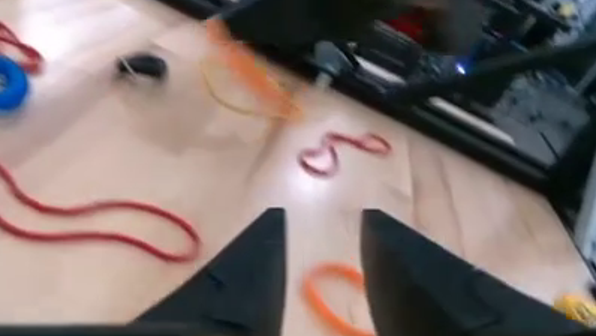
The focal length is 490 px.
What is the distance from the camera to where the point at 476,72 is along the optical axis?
54.0 cm

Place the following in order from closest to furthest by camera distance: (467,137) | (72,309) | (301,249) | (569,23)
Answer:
1. (72,309)
2. (301,249)
3. (467,137)
4. (569,23)

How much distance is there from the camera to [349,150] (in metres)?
0.45

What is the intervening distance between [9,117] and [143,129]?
82 millimetres

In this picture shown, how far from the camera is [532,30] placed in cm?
365.3

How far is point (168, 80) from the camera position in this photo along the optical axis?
15.90 inches

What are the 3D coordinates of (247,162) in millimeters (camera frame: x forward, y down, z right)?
(357, -4, -37)

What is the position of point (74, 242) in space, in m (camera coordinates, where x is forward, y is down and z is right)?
(0.230, 0.035, -0.107)

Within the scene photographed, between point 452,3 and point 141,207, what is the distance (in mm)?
192

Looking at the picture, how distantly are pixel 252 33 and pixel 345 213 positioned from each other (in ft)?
0.53

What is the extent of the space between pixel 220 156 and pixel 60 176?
0.12 meters

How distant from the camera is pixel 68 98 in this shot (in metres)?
0.32

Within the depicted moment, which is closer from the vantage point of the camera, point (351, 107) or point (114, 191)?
point (114, 191)

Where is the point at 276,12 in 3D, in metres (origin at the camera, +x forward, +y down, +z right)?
(0.249, -0.081, -0.011)

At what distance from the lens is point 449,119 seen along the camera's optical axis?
0.61 m

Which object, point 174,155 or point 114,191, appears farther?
point 174,155

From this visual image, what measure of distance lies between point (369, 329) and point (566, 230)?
0.36 m

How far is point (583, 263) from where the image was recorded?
48.4 cm

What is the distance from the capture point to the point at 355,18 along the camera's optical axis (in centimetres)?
25.8

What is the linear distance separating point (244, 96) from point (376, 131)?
153mm

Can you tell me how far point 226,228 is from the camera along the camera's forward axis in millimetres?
287

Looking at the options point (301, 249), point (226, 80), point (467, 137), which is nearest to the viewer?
point (301, 249)

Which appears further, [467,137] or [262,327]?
[467,137]
